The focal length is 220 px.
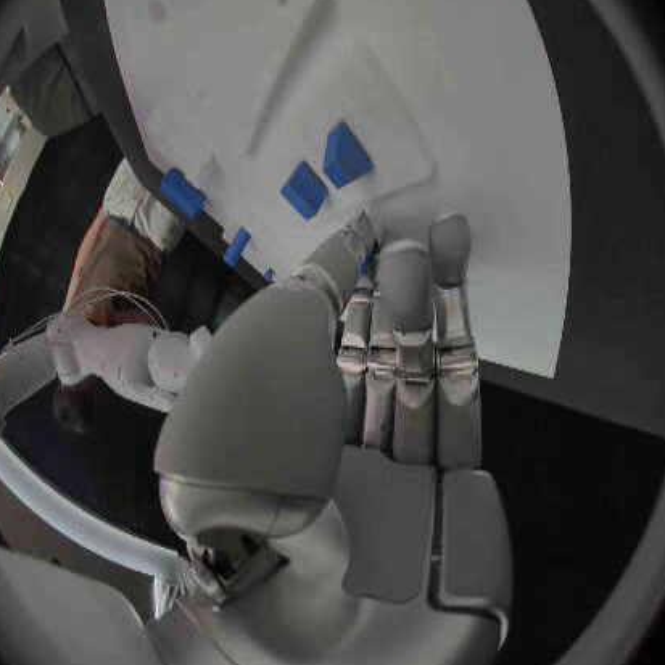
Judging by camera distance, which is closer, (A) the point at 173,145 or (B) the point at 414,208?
(B) the point at 414,208

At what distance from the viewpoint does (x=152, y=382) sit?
0.278 m

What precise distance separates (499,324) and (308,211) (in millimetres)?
138

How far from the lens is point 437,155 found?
72 millimetres

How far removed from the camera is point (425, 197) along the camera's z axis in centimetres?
9.1

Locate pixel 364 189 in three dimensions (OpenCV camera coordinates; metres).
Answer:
(0.016, -0.055, 0.096)

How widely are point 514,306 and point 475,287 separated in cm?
2.7

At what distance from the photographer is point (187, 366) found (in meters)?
0.277

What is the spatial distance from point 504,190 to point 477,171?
0.013 meters

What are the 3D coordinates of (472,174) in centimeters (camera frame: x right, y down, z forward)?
(5.7, -4.9, 6.9)

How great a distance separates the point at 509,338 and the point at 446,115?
0.432 ft

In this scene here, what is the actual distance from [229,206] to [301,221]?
116mm

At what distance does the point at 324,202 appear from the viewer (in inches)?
4.80

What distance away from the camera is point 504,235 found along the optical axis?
80mm

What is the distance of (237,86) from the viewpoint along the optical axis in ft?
0.253

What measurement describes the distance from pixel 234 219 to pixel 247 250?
0.063m

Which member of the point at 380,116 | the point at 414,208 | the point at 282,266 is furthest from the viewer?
the point at 282,266

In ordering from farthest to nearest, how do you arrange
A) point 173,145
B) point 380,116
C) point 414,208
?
point 173,145 → point 414,208 → point 380,116

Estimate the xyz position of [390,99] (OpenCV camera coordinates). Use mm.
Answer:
(21, -64, 58)

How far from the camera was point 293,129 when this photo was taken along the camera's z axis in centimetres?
8.9

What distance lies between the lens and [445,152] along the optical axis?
0.225 ft

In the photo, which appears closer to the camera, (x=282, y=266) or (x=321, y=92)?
(x=321, y=92)

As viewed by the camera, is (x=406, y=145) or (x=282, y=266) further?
(x=282, y=266)
